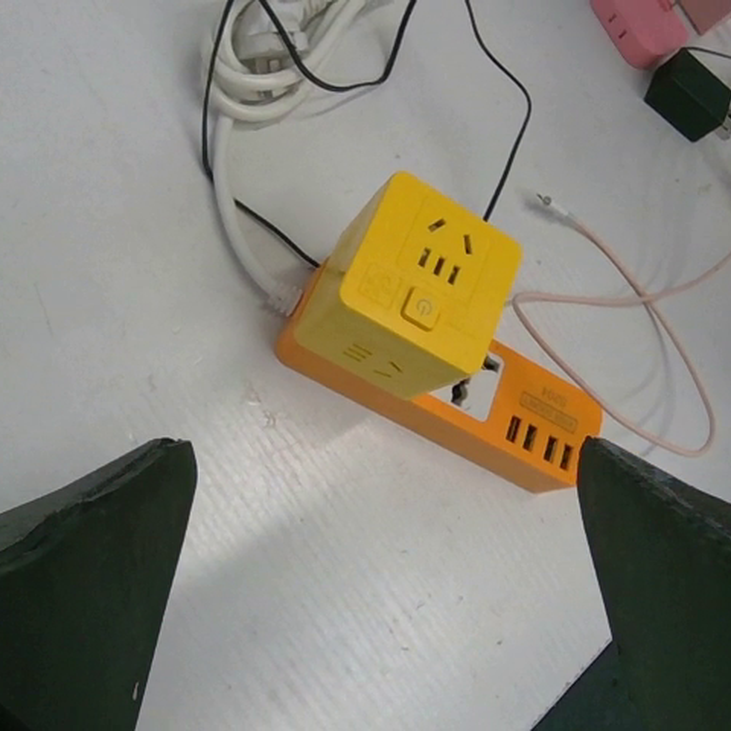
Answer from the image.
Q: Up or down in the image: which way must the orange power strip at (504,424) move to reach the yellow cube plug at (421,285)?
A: Up.
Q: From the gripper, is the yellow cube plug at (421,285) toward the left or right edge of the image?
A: Right.
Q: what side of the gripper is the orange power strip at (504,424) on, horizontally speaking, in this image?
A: Right.
